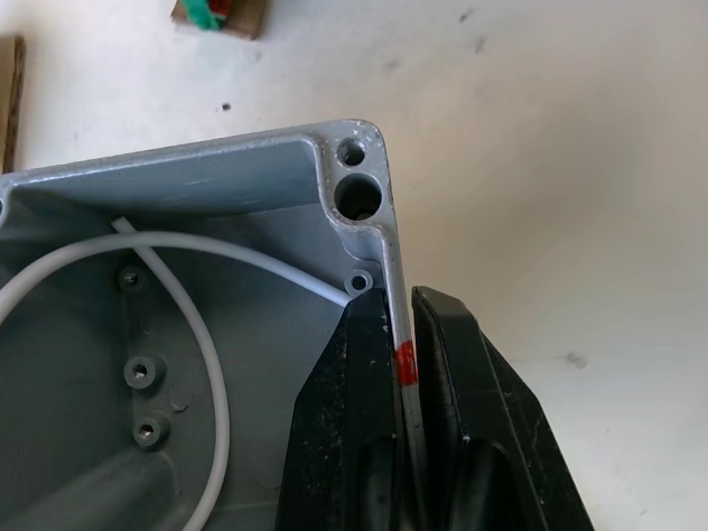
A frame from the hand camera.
Q1. I'm trying to figure out if pixel x=238, y=40 or the box at pixel x=162, y=334 is closer to the camera. Which?
Options: the box at pixel x=162, y=334 | pixel x=238, y=40
A1. the box at pixel x=162, y=334

Q2. Need to know the nearer one: pixel x=269, y=346 or pixel x=569, y=27.
Options: pixel x=269, y=346 | pixel x=569, y=27
A2. pixel x=269, y=346

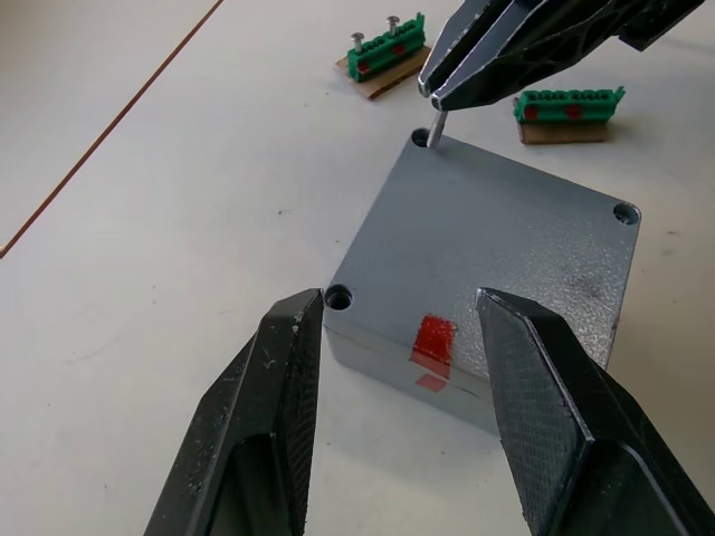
Q3. I'm trying to figure out if the small screw at pixel x=438, y=123 or pixel x=416, y=334 is closer to the camera. Which?
Options: the small screw at pixel x=438, y=123 | pixel x=416, y=334
A3. pixel x=416, y=334

Q4. Need to know the nearer one: pixel x=62, y=417 or pixel x=558, y=65.
Options: pixel x=62, y=417 | pixel x=558, y=65
A4. pixel x=558, y=65

